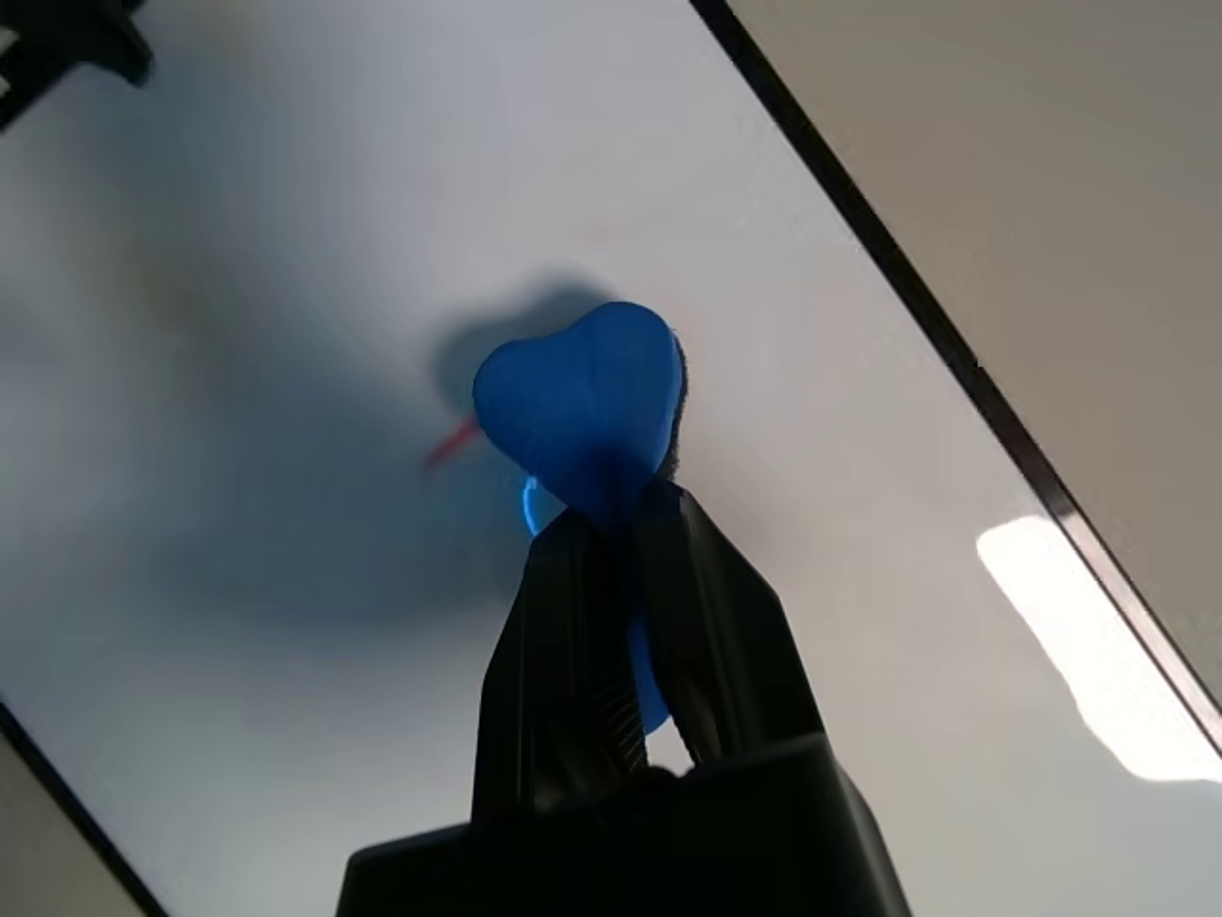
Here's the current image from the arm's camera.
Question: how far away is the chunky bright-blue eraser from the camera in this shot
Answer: Roughly 128 millimeters

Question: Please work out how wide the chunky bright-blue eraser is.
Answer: Roughly 32 millimeters

